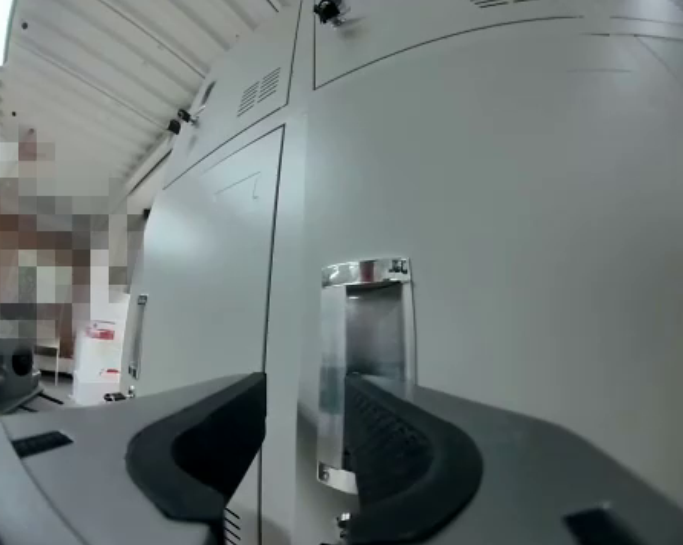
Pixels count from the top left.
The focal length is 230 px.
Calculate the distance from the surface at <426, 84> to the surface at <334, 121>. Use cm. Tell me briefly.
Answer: A straight line from the surface at <426, 84> to the surface at <334, 121> would be 7.0cm long.
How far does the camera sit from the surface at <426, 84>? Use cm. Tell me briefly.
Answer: The surface at <426, 84> has a depth from the camera of 12.8cm.
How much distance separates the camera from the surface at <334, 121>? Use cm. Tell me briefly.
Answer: The camera is separated from the surface at <334, 121> by 15.5cm.
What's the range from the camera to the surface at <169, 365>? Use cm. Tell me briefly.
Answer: The z-distance from the camera to the surface at <169, 365> is 17.4cm.
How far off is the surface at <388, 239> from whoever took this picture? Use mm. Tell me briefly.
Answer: Seen from the camera, the surface at <388, 239> lies at a depth of 116mm.
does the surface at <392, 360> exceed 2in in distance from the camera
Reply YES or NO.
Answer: YES
